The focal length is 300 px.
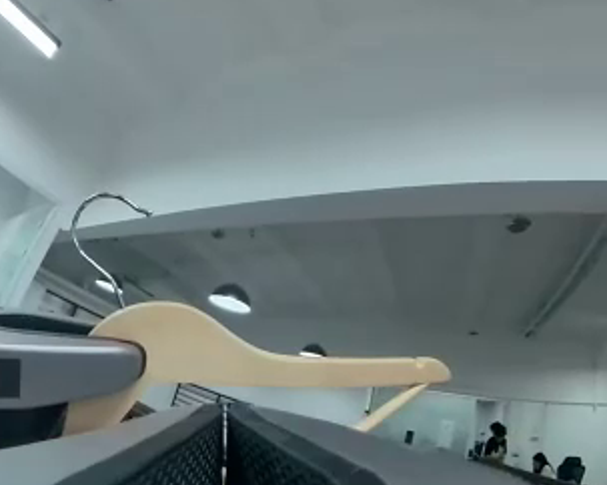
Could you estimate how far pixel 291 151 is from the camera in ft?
5.788

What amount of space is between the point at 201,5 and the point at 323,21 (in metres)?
1.015

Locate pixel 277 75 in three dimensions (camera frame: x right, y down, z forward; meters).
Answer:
(-0.159, -1.355, 2.315)

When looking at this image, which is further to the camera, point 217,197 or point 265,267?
point 265,267

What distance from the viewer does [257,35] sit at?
2316 millimetres

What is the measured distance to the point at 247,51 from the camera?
2.452 m

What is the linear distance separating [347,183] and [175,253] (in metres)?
4.777

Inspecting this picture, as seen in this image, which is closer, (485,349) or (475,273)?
(475,273)

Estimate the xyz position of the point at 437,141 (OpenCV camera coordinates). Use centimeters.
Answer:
(64.4, -47.0, 142.0)

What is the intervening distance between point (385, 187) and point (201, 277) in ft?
18.084

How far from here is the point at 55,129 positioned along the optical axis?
2576 mm

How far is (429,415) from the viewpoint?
229.99 inches

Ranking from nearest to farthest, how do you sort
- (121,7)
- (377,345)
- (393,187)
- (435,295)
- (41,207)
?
(393,187), (121,7), (41,207), (435,295), (377,345)

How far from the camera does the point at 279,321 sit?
6743 millimetres

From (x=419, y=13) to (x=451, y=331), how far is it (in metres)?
5.261

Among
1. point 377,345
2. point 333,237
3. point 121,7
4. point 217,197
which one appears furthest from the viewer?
point 377,345

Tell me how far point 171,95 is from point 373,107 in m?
2.267

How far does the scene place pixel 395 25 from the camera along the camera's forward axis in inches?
81.34

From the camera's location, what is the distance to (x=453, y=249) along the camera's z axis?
156.03 inches

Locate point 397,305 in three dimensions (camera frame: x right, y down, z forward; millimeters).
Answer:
(1737, 1124, 5583)

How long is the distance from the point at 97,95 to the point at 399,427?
303.07 inches

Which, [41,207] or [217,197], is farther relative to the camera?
[41,207]

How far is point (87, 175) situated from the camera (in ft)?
9.505
